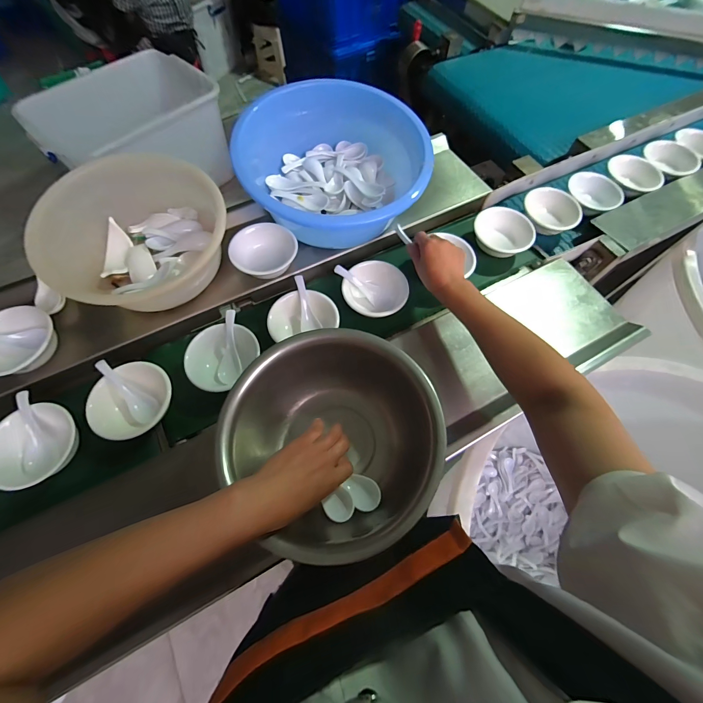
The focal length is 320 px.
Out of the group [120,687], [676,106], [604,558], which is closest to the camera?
[604,558]

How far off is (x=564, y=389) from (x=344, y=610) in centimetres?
28.8

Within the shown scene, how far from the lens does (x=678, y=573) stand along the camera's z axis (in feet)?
0.543

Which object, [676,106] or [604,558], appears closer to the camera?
[604,558]

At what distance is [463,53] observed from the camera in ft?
3.356

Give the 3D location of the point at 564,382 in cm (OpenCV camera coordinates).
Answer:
(22.1, 3.3, 33.0)

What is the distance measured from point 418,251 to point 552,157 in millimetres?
557

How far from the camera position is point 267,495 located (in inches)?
11.73

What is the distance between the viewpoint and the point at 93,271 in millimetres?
514

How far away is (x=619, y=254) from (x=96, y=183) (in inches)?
36.11

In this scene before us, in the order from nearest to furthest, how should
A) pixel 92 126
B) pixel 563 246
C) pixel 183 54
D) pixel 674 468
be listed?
pixel 563 246 < pixel 674 468 < pixel 92 126 < pixel 183 54

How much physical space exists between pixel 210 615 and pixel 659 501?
53.39 inches

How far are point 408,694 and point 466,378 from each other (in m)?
0.366

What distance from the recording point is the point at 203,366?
501 mm

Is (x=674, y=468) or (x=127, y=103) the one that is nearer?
(x=674, y=468)

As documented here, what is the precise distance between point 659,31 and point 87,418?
65.84 inches

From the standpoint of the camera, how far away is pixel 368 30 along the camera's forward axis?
1.250 m

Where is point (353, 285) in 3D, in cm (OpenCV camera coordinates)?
(0.4, -11.8, 56.3)

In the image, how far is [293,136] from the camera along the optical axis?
0.607 m

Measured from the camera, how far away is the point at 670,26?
0.902 meters

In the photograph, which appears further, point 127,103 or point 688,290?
point 127,103

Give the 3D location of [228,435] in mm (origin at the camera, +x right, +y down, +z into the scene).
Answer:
(-141, 96, 364)

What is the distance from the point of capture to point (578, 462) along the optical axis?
270mm
